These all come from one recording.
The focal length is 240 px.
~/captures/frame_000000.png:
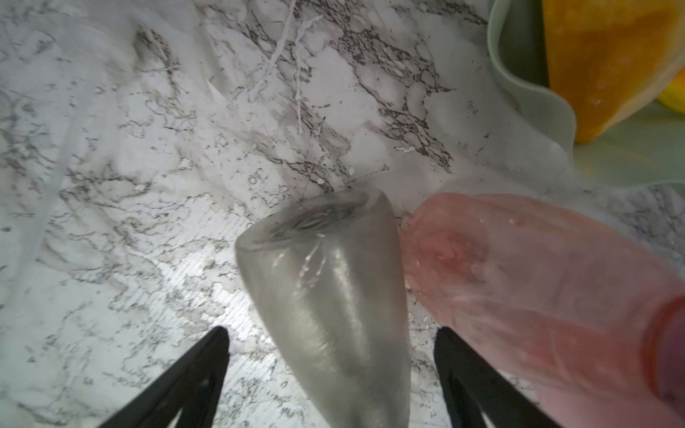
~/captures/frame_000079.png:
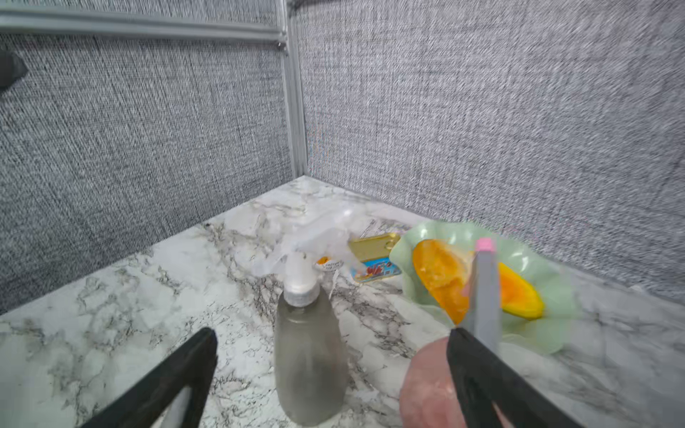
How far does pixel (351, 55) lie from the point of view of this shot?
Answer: 23.6 inches
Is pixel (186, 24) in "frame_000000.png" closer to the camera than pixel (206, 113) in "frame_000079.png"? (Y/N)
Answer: Y
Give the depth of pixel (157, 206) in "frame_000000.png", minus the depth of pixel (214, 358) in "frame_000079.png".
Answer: 2.6 inches
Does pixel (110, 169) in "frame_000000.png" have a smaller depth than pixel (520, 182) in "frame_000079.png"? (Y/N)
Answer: Y
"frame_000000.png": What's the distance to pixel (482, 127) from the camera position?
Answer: 7.2 inches
